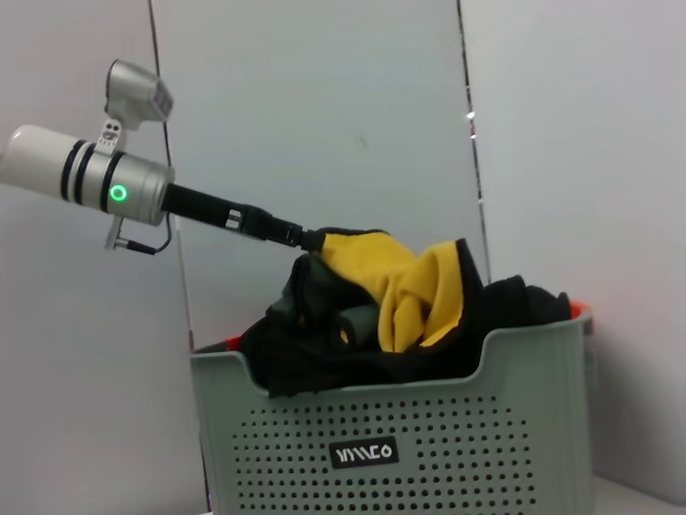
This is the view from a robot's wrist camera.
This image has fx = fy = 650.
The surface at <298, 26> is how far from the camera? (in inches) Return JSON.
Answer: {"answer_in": 30.6}
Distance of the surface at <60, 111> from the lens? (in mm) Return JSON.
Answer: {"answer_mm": 714}
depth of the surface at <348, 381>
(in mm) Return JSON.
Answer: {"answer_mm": 517}
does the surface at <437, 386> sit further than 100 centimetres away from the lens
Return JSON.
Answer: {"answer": false}
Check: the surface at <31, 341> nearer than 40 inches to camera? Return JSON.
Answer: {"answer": true}
